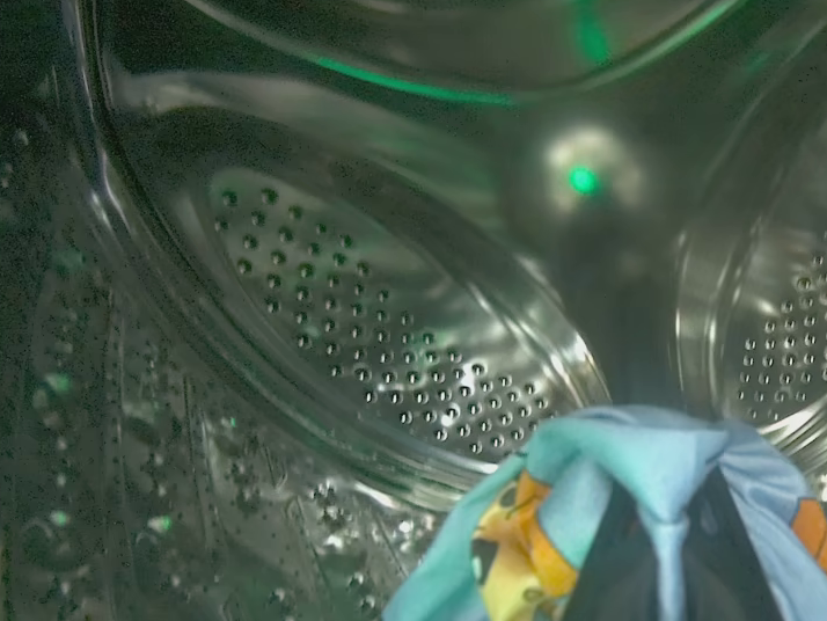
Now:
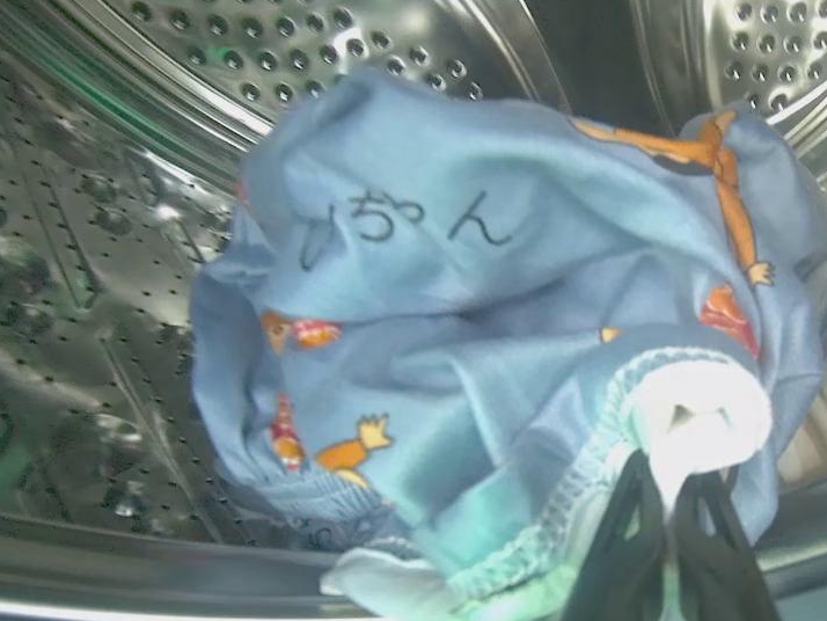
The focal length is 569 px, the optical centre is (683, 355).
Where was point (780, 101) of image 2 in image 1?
[780, 410]
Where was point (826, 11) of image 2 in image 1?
[810, 357]
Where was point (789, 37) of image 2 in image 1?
[784, 373]
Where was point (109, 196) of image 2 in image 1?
[244, 476]
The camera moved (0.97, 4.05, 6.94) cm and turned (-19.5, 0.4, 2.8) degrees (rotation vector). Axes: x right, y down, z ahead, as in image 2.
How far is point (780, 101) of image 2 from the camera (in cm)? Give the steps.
Match in image 1: (780, 410)
Lens distortion: small
With the camera's turn undone = (780, 410) rotated by (19.5, -0.4, -2.8) degrees = (776, 209)
Parallax in y = 209 − 101 = 108 px
Pixels from centre = 209 − 355 = -146 px
Depth = (focal length × move down − pixels from centre × move ahead) ÷ parallax = (569 × 4.05 − (-146) × 6.94) ÷ 108 = (2304.45 − (-1013.24)) ÷ 108 = 3317.69 ÷ 108 = 30.7 cm
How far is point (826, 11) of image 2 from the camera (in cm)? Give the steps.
Match in image 1: (810, 357)
Lens distortion: small
With the camera's turn undone = (810, 357) rotated by (19.5, -0.4, -2.8) degrees = (808, 149)
Parallax in y = 149 − 11 = 138 px
Pixels from centre = 149 − 355 = -206 px
Depth = (focal length × move down − pixels from centre × move ahead) ÷ parallax = (569 × 4.05 − (-206) × 6.94) ÷ 138 = (2304.45 − (-1429.64)) ÷ 138 = 3734.09 ÷ 138 = 27.1 cm
